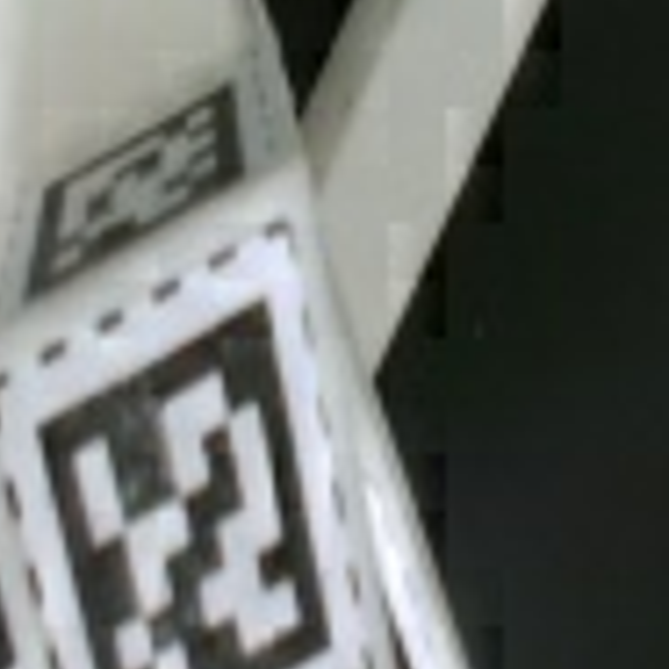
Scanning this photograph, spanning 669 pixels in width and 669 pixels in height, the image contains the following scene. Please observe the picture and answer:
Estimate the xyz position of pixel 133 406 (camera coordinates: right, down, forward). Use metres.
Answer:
(-0.016, 0.003, 0.090)

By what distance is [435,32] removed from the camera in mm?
193

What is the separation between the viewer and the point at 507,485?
24.2 cm

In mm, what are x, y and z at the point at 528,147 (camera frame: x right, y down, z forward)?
(39, -21, 228)

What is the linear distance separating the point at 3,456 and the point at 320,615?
2.7 centimetres

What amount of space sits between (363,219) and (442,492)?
54mm

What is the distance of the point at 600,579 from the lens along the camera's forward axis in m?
0.249

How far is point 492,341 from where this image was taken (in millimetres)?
235

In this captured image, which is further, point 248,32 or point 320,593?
point 248,32

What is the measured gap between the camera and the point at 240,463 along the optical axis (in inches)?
3.62

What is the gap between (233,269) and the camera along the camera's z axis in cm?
8.9

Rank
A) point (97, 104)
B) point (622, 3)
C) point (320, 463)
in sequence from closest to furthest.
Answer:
point (320, 463)
point (97, 104)
point (622, 3)

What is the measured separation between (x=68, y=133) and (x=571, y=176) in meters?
0.137

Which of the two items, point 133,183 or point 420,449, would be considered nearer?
point 133,183

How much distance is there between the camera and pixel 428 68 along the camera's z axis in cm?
19.4

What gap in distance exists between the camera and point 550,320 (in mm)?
236

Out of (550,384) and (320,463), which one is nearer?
(320,463)

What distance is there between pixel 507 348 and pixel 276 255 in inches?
5.97

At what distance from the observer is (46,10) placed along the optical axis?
0.376ft

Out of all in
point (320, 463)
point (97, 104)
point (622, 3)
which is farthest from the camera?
point (622, 3)

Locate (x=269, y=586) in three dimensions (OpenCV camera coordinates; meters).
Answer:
(-0.005, 0.012, 0.094)
